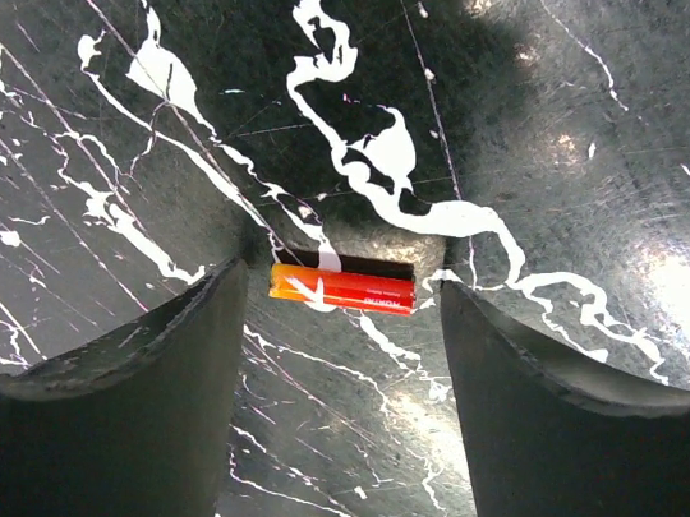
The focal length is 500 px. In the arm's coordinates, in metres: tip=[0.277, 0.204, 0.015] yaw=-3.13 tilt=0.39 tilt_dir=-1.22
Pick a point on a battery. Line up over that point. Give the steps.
Battery: at (345, 290)
Spot straight below the gripper: (342, 297)
Offset right in the picture ≈ 0.001 m
Offset up in the picture ≈ 0.003 m
Picture right, in the arm's axes = (cos(yaw), sin(yaw)) = (cos(-3.13), sin(-3.13)) = (-1.000, -0.012)
Picture up, in the arm's axes = (-sin(yaw), cos(yaw)) = (0.012, -1.000)
Move = offset right · picture right + offset up · picture up = 0.001 · (-1.000, -0.012) + 0.003 · (0.012, -1.000) = (-0.001, -0.003) m
Goal = tip + move = (0.277, 0.204) + (-0.001, -0.003) = (0.276, 0.201) m
Distance to move = √((-0.001)² + (-0.003)²) = 0.003 m
Lined up before moving (within 0.02 m)? 0.003 < 0.02, so yes
